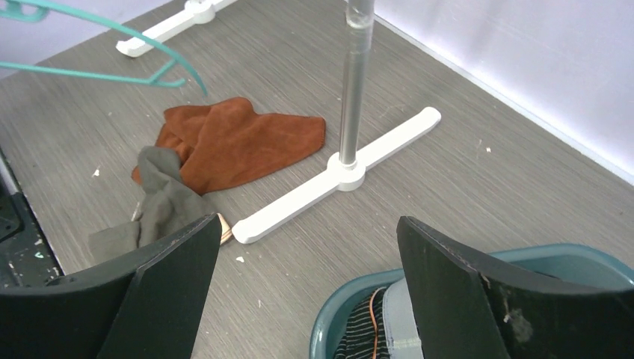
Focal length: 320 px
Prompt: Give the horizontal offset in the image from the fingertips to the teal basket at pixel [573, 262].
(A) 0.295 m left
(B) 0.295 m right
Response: B

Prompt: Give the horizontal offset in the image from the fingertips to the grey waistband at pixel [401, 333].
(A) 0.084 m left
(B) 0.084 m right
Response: B

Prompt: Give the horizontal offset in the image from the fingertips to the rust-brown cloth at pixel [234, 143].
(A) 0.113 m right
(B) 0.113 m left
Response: B

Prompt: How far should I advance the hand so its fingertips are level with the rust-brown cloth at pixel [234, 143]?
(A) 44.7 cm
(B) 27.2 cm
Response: B

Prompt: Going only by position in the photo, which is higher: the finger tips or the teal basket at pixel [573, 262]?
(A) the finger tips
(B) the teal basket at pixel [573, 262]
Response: A

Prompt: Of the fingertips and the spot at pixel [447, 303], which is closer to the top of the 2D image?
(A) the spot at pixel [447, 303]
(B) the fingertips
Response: B

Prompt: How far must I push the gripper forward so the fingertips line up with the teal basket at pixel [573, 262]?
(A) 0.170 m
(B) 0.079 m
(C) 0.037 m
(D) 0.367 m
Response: B

